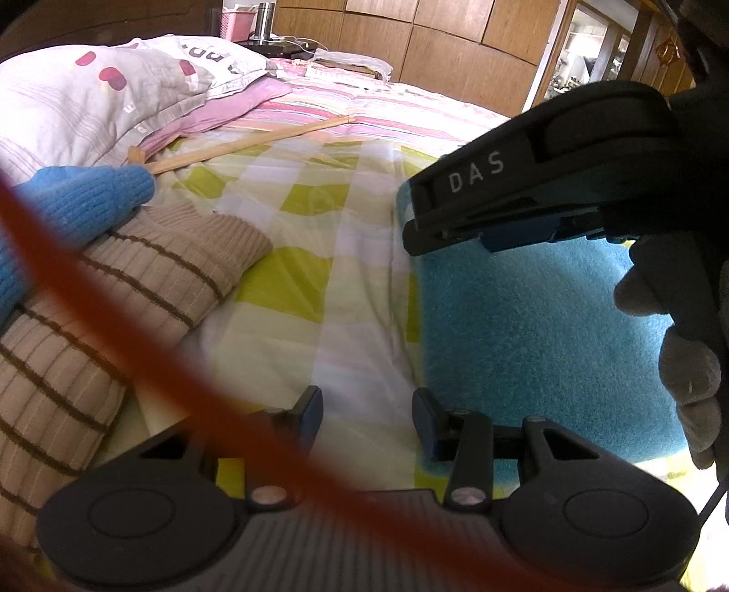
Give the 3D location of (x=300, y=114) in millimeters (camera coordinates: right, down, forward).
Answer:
(-122, -368, 534)

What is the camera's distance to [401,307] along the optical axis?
8.39 inches

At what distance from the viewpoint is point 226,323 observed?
18.2 centimetres

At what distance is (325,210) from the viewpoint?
274 mm

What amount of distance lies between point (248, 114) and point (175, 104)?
189mm

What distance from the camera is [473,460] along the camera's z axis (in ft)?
0.24

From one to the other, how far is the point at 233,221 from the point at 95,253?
0.10 meters

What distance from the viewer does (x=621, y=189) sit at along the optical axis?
0.07m

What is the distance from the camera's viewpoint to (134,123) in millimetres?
255

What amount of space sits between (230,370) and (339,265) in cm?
10.2

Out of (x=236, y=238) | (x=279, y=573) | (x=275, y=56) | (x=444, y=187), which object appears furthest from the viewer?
(x=275, y=56)

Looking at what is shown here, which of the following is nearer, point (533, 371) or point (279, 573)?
point (279, 573)

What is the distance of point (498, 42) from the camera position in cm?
145.7

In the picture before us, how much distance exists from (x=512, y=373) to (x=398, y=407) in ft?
0.20

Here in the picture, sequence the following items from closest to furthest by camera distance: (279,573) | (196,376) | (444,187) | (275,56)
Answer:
(279,573) < (444,187) < (196,376) < (275,56)

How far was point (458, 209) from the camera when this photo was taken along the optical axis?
91 mm

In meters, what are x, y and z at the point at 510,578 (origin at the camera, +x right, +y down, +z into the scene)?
(0.022, 0.041, 0.038)

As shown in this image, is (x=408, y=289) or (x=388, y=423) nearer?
(x=388, y=423)

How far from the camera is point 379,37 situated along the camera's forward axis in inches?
60.28

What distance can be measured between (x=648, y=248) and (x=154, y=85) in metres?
0.47

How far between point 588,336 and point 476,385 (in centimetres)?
9.7

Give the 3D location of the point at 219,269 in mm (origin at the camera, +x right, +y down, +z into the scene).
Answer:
(-84, -27, 181)

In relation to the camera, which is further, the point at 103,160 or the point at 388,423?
the point at 103,160
